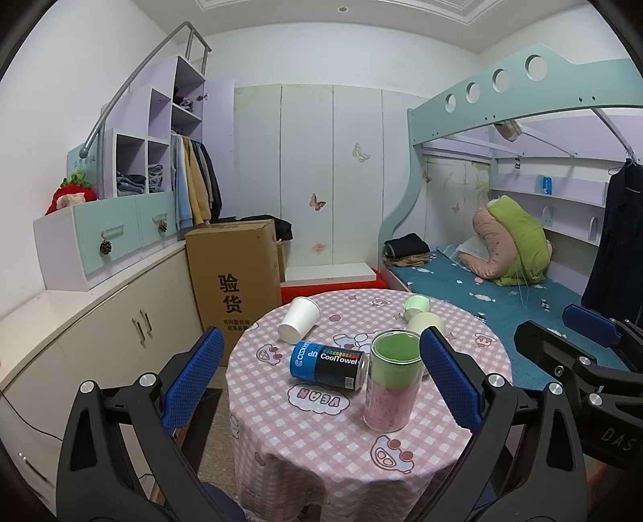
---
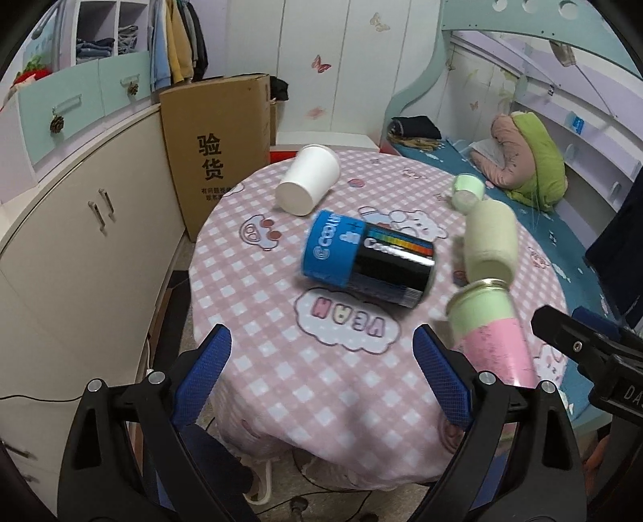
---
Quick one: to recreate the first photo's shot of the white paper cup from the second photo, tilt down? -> no
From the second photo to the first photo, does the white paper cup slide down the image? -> yes
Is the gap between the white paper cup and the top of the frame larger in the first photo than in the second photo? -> yes
